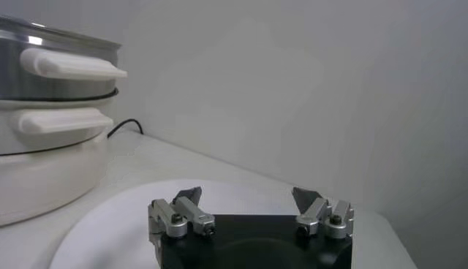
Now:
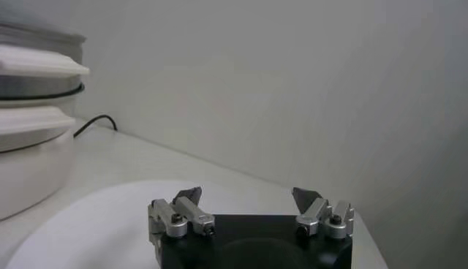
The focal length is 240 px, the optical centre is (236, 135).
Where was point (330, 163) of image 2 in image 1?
[354, 166]
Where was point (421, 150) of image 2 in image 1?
[454, 153]
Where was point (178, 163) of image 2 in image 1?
[201, 165]
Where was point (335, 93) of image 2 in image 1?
[359, 94]
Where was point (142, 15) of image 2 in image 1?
[168, 23]
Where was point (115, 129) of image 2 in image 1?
[142, 133]
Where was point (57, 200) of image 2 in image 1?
[93, 197]
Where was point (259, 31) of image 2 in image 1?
[281, 35]
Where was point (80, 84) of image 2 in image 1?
[115, 89]
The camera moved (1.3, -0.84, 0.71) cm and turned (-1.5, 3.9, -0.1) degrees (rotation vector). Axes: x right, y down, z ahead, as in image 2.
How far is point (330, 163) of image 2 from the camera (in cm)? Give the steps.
Match in image 1: (354, 166)
Lens distortion: small
Without the rotation = (354, 166) rotated by (1.5, -3.9, 0.1) degrees = (334, 159)
Parallax in x = 334 - 330 = 4 px, too small to triangulate
Estimated depth ~ 48.8 cm
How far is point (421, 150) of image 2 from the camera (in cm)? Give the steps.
Match in image 1: (454, 153)
Lens distortion: small
Without the rotation = (454, 153) rotated by (1.5, -3.9, 0.1) degrees = (426, 146)
Parallax in x = 426 - 421 = 5 px, too small to triangulate
Estimated depth ~ 44.8 cm
